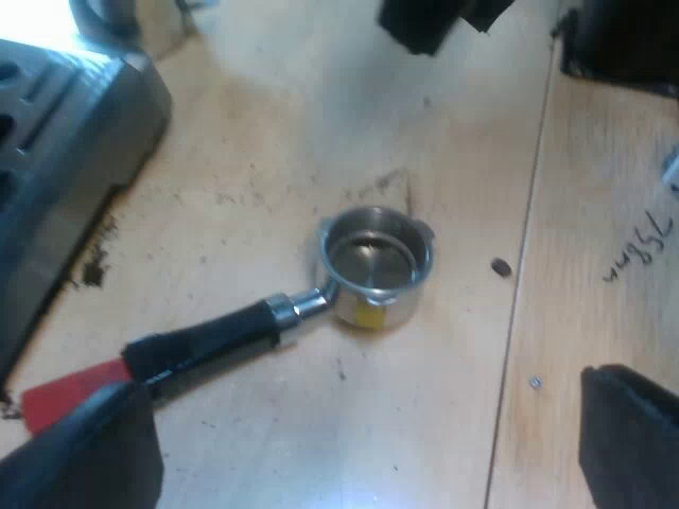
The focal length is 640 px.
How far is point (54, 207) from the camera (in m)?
0.317
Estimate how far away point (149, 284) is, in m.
0.350
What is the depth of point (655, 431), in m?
0.094
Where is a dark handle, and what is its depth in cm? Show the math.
Position in the image: (156, 357)
Endpoints: (128, 367), (275, 322)
Size in pixels = sqrt((275 - 128)**2 + (367 - 322)**2) = 154 px
True size ~ 7.1 cm
Depth = focal length * true size / size in pixels = 640 * 7.1 / 154 = 29.5 cm
